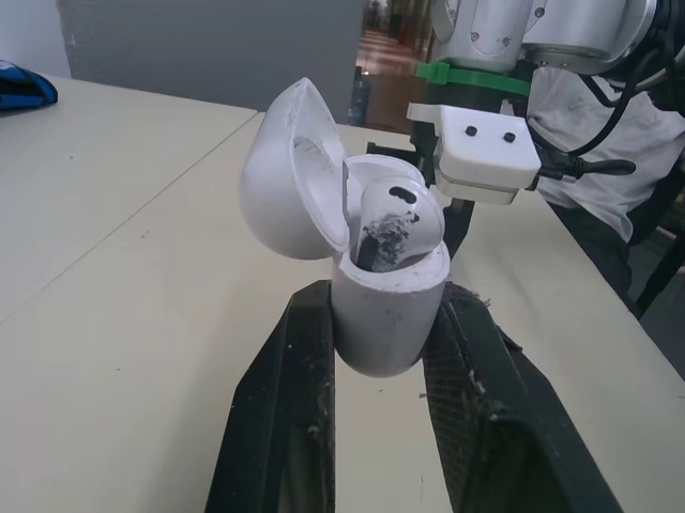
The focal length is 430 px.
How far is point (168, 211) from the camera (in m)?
0.346
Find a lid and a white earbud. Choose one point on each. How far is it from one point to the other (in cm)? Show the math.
Lid: at (301, 221), depth ≈ 6.1 cm
White earbud: at (402, 219), depth ≈ 6.8 cm
Offset across the image ≈ 1.6 cm
Depth offset = 6.8 - 6.1 = 0.7 cm
Straight-line distance = √(offset across the image² + depth offset²) = √(1.6² + 0.7²) = 1.7 cm
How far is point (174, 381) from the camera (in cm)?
20.8
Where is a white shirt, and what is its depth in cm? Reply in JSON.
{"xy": [567, 114], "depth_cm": 95.7}
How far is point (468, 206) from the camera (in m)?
0.283
